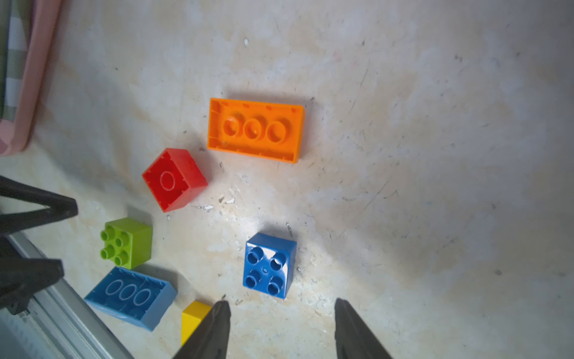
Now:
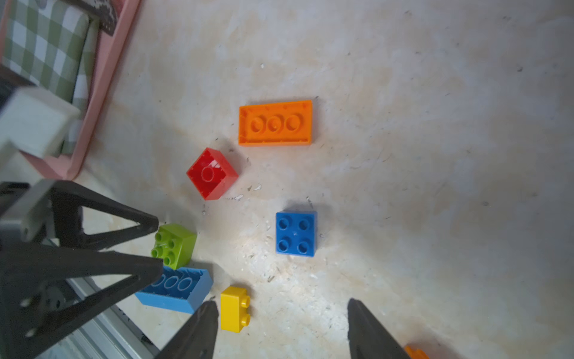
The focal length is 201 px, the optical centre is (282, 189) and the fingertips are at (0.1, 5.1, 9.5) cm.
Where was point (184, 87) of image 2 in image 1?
[146, 55]
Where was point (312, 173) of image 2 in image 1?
[296, 195]
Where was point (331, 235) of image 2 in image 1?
[310, 270]
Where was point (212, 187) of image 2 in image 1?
[172, 198]
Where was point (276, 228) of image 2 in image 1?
[245, 259]
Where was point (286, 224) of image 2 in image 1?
[256, 259]
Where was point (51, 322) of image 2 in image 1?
out of view
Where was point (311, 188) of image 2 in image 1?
[293, 213]
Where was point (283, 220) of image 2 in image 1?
[252, 254]
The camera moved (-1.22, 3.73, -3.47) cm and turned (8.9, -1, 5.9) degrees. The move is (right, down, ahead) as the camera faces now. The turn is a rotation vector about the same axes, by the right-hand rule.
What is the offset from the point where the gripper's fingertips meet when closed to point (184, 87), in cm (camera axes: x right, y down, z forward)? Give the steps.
In image 1: (146, 55)
Lens distortion: small
With the camera's turn undone = (146, 55) rotated by (-8.9, 1, -5.9) degrees = (151, 110)
Parallax in x = 151 - 184 = -33 px
Pixels from centre = 151 - 282 = -131 px
Depth = (focal length · move right - pixels from centre · move ahead) / parallax = (201 · (-1.22) - (-131) · (-3.47)) / (-33) = (-245.22 - 454.57) / (-33) = -699.79 / (-33) = 21.2 cm
Right of the camera ≈ -10.3 cm
Down from the camera ≈ -10.1 cm
Offset = (right, down, depth) - fingertips = (-10.3, -10.1, 21.2) - (0.1, 5.1, 9.5) = (-10.4, -15.2, 11.7) cm
Would closing now pinch that exact spot? no
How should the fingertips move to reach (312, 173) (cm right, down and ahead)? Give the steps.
In image 1: (296, 195)
Lens distortion: small
With the camera's turn undone = (296, 195) rotated by (-8.9, 1, -5.9) degrees = (302, 225)
Parallax in y = 225 - 173 = 52 px
Pixels from centre = 225 - 189 = 36 px
Depth = (focal length · move down - pixels from centre · move ahead) / parallax = (201 · 3.73 - 36 · (-3.47)) / 52 = (749.73 - (-124.92)) / 52 = 874.65 / 52 = 16.8 cm
Right of the camera = (x - centre x) · depth / focal length = (312 - 282) · 16.8 / 201 = 2.5 cm
Down from the camera = (y - centre y) · depth / focal length = (173 - 189) · 16.8 / 201 = -1.3 cm
Offset = (right, down, depth) - fingertips = (2.5, -1.3, 16.8) - (0.1, 5.1, 9.5) = (2.4, -6.4, 7.3) cm
Would closing now pinch that exact spot? no
